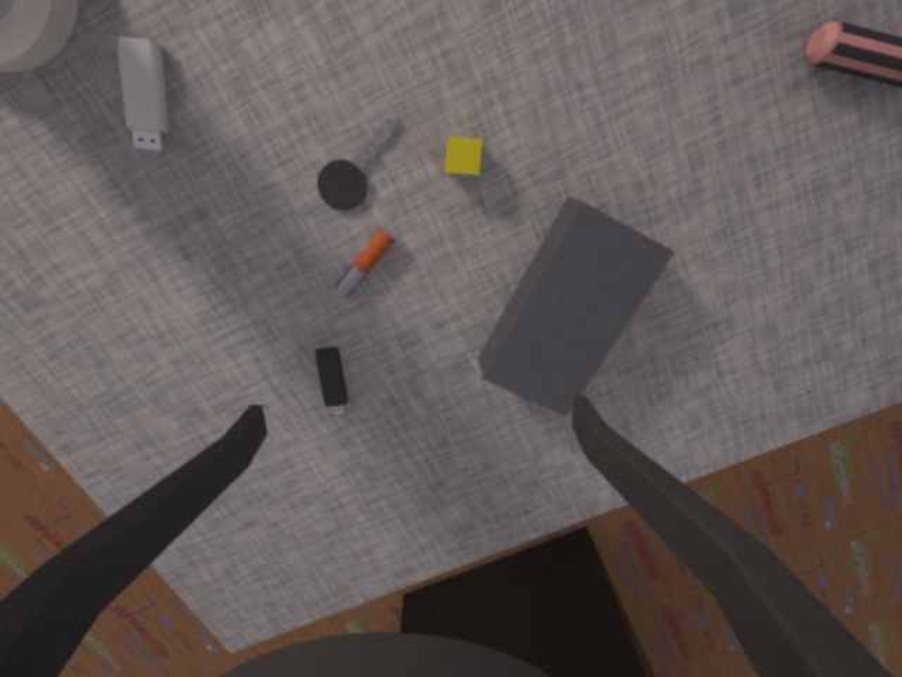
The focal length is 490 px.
[INFO] gap fingertips the battery (inches): 5.3
[INFO] the key distance from fingertips (inches): 6.2
[INFO] TCP line-up move for the block at (462, 155) (inches; use signs: + is right and up): +0.7, +2.9
[INFO] the plug at (331, 378) forward separation from fingertips along the gripper's pointing direction (inches): 5.1
[INFO] closest to end effector among the surface at (599, 387) and the plug at (144, 90): surface at (599, 387)
